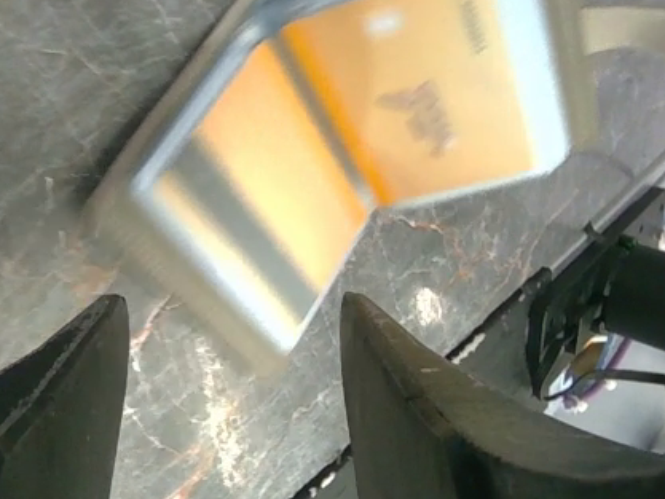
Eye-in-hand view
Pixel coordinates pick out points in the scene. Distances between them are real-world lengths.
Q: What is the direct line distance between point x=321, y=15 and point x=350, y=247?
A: 85 millimetres
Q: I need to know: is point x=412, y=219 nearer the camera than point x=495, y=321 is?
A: Yes
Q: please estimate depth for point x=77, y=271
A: 171 millimetres
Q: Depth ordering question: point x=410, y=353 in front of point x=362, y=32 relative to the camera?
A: Yes
